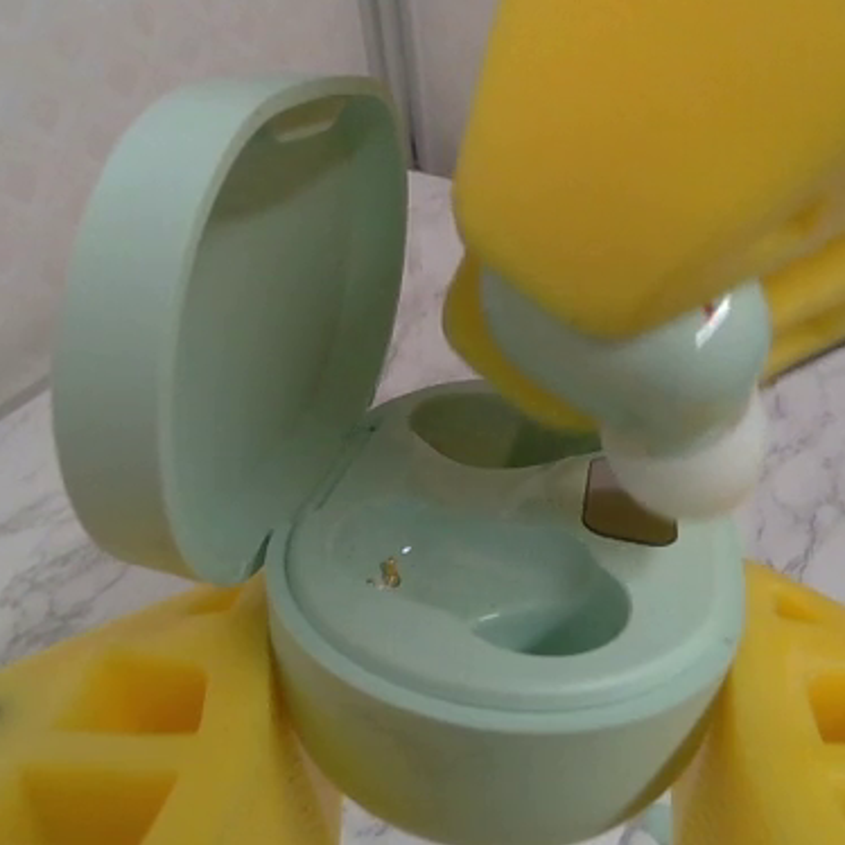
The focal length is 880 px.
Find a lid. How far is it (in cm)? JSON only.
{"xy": [233, 326], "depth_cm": 8.2}
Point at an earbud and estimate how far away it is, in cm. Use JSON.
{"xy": [649, 382], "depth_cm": 5.7}
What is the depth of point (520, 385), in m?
0.07
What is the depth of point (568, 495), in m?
0.08
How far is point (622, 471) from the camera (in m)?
0.07
